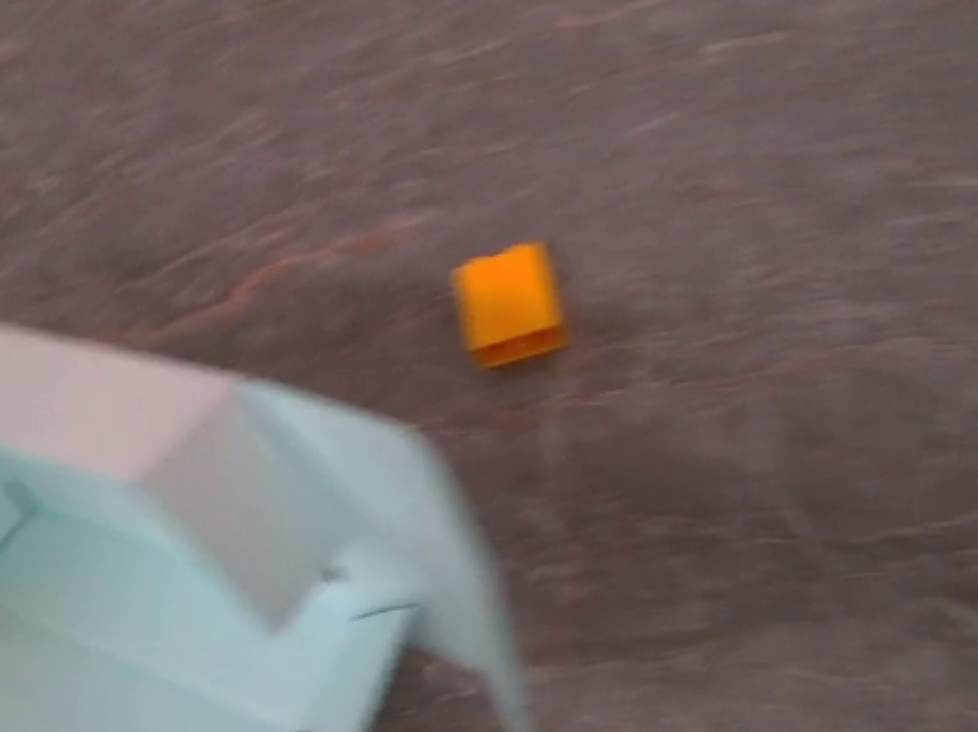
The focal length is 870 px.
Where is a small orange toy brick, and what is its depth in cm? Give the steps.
Position in the image: (512, 323)
Endpoints: (495, 257), (520, 358)
Apparent span = sqrt((520 - 495)^2 + (358 - 257)^2) = 104 px
Real span: about 4.1 cm
Depth = focal length * real span / apparent span = 870 * 4.1 / 104 = 34.3 cm
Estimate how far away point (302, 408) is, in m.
0.19
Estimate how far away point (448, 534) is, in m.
0.20
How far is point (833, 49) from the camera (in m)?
0.33
